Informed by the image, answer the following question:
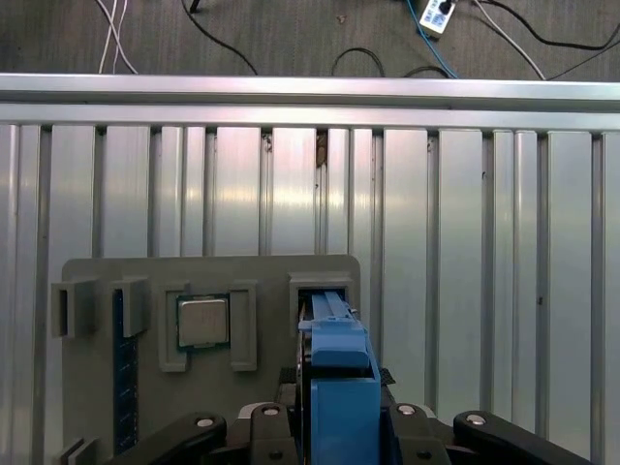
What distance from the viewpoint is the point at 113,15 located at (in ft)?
3.737

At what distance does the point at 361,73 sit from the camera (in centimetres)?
113.7

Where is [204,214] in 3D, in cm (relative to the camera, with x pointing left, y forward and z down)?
(7.4, 27.7, -1.6)

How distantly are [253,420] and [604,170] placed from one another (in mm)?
303

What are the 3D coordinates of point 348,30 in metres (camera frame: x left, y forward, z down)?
(-0.121, 1.136, -0.614)

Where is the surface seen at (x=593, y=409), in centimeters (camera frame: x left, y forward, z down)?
(-20.6, 27.5, 12.5)

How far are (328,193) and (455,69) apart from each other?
1071 mm

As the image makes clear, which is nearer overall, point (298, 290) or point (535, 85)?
point (298, 290)

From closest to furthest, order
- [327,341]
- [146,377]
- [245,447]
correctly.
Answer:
1. [245,447]
2. [327,341]
3. [146,377]

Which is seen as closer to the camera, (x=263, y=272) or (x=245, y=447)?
(x=245, y=447)

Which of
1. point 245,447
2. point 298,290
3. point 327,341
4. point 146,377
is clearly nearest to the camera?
point 245,447

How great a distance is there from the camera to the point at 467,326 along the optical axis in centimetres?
27.4

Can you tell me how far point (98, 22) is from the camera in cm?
113.9

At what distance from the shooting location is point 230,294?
0.258 metres

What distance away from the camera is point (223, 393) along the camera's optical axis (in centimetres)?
26.3

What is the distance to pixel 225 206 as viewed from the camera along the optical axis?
0.903 feet

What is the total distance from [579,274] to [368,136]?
183 mm

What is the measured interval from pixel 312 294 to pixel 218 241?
89 mm

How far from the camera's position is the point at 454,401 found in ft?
0.895

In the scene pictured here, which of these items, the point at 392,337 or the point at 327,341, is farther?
the point at 392,337

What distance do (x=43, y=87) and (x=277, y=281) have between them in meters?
0.220

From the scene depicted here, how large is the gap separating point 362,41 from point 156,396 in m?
1.146

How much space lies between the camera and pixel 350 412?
0.387 ft
